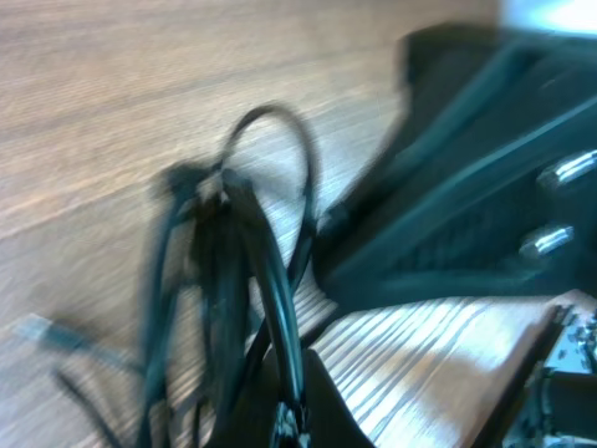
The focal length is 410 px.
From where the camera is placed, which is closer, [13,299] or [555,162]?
[555,162]

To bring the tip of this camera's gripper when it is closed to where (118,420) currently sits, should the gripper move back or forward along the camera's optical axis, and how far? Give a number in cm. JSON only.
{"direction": "forward", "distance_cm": 13.8}

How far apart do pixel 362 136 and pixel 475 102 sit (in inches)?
12.20

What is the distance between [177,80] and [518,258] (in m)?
0.28

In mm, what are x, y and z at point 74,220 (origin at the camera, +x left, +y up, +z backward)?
(137, 2, -244)

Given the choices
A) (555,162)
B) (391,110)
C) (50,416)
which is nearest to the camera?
(555,162)

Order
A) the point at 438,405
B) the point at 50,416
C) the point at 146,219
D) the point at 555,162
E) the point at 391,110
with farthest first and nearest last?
the point at 391,110
the point at 438,405
the point at 146,219
the point at 50,416
the point at 555,162

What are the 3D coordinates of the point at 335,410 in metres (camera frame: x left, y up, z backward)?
(-0.006, -0.030, -0.064)

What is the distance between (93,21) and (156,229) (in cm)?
15.2

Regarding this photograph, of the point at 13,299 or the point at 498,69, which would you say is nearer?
the point at 498,69

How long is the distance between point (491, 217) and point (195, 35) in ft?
0.98

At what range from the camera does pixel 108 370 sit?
0.775ft

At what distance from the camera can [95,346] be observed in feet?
0.77

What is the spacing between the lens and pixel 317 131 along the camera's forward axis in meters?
0.37

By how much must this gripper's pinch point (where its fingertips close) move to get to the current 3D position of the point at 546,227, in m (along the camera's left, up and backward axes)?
(-0.063, 0.033, -0.005)

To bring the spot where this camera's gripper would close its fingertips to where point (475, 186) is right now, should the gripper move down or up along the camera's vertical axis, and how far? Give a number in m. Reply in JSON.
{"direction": "up", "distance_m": 0.042}

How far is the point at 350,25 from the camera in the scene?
42.6 centimetres

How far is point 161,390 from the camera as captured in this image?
0.818 ft

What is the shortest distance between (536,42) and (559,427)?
0.44 meters

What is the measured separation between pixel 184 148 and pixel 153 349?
0.14m

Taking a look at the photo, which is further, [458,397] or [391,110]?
[391,110]

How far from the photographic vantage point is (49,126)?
248 mm

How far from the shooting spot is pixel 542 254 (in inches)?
4.11

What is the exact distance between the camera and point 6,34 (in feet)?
0.81

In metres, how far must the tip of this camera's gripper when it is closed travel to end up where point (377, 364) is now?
0.27

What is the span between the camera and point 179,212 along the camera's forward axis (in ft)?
0.92

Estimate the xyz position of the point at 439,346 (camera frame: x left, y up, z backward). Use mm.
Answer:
(-137, -119, -392)
